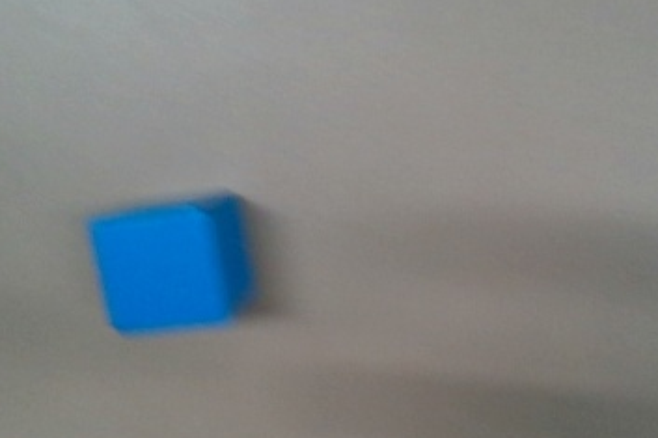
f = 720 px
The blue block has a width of 66 mm.
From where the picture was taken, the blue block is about 291 mm away.
